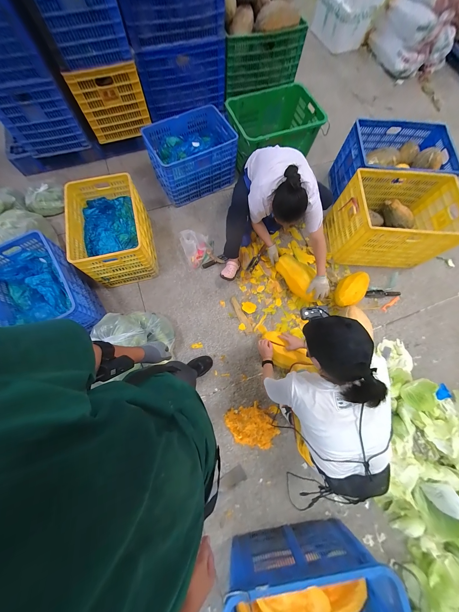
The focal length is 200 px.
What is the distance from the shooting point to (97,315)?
1295 mm

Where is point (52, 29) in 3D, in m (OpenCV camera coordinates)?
(-1.033, -1.606, 1.190)

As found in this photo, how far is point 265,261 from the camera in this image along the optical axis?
159.8cm

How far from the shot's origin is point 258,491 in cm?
112.9

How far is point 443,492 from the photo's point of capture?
1102 mm

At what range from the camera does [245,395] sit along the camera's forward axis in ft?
4.214

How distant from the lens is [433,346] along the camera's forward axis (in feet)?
4.719

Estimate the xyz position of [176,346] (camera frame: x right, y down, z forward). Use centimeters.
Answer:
(-36.2, 27.6, 138.2)

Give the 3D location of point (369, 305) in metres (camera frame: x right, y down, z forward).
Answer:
(1.021, -0.002, 1.513)

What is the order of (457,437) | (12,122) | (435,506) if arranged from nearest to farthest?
1. (435,506)
2. (457,437)
3. (12,122)

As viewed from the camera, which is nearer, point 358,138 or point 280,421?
point 280,421

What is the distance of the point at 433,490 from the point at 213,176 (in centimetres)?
260.7

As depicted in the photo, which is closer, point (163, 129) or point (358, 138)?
point (358, 138)

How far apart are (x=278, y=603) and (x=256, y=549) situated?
0.819 feet

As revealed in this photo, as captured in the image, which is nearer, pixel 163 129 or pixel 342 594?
pixel 342 594

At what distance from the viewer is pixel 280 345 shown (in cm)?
122.0

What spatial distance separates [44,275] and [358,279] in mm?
2003

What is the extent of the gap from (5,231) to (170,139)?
1.493 meters

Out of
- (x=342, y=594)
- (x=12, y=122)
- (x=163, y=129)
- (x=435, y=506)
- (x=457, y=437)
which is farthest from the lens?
(x=163, y=129)

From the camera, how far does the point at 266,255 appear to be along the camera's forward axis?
1.616m

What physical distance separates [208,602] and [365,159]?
9.484 ft

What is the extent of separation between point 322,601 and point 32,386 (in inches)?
62.98

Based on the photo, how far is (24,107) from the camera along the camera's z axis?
1.517m
